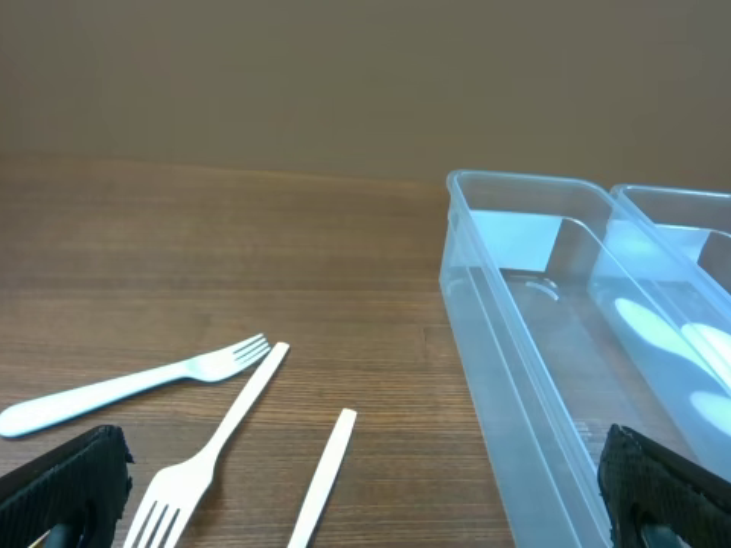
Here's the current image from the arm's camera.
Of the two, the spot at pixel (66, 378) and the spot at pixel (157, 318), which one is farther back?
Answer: spot at pixel (157, 318)
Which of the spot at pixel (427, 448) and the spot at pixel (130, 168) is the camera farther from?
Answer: spot at pixel (130, 168)
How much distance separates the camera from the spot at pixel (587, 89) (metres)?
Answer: 0.569
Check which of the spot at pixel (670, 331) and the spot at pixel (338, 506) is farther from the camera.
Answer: spot at pixel (670, 331)
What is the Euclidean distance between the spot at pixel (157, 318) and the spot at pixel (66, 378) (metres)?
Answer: 0.073
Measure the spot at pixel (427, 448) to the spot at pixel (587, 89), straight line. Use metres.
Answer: 0.474
